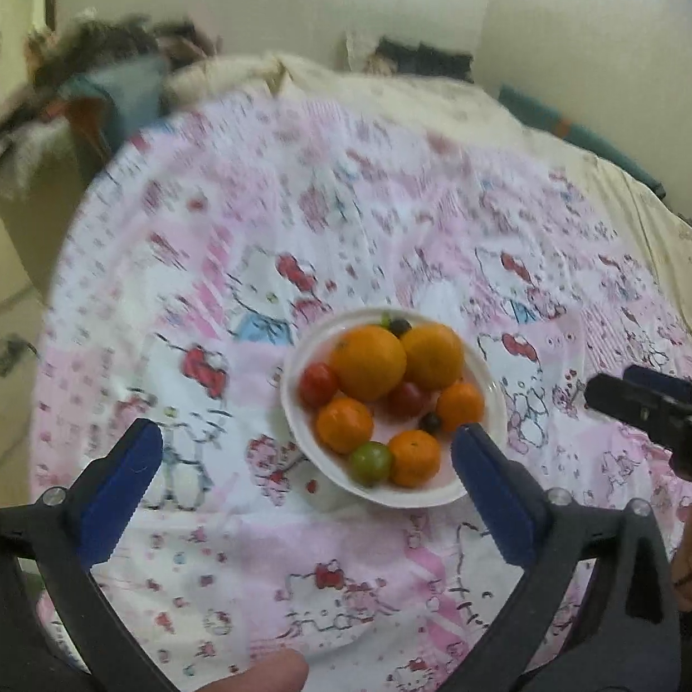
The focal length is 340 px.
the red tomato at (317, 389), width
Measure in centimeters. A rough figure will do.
3
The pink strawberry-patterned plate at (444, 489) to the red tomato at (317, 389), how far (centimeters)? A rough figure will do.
12
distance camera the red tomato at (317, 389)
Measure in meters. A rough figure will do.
0.25
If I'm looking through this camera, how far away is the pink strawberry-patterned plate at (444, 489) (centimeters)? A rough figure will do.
22
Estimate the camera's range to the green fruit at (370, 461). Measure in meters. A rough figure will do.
0.22
